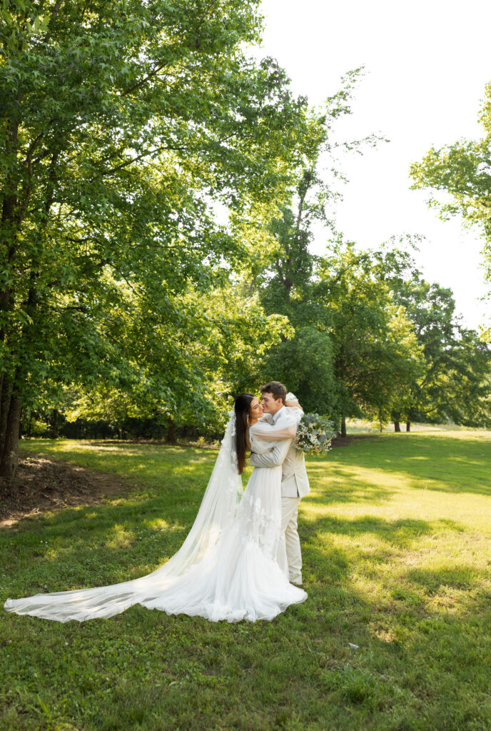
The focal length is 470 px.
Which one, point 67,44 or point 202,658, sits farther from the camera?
point 67,44

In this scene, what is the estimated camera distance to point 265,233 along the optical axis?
15.6 metres

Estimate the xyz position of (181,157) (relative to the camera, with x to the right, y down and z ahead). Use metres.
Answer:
(-1.49, -4.86, 11.02)

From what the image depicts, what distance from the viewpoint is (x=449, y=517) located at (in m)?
9.52

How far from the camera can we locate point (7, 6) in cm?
623

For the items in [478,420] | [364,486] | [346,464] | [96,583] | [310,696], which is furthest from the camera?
[478,420]

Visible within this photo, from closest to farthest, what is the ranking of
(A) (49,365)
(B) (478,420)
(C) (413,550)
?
(C) (413,550), (A) (49,365), (B) (478,420)

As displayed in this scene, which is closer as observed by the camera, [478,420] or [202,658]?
[202,658]

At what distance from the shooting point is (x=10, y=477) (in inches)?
452

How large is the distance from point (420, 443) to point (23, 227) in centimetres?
2538

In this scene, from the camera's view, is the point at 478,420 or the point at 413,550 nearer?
the point at 413,550

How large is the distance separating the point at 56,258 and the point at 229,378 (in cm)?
1488

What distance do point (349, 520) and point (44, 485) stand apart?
7.49m

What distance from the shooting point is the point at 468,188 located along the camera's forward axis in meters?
22.2

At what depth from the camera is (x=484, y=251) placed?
71.3 feet

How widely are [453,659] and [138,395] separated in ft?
27.0

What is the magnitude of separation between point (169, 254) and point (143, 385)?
283 centimetres

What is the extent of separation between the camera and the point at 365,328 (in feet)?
91.1

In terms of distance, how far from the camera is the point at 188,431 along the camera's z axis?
28266mm

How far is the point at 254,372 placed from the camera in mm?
25438

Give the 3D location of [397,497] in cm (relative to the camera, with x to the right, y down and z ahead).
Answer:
(392, 341, 1212)

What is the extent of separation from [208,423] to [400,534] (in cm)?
671

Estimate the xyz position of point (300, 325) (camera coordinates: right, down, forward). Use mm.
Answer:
(3010, -2195, 25641)
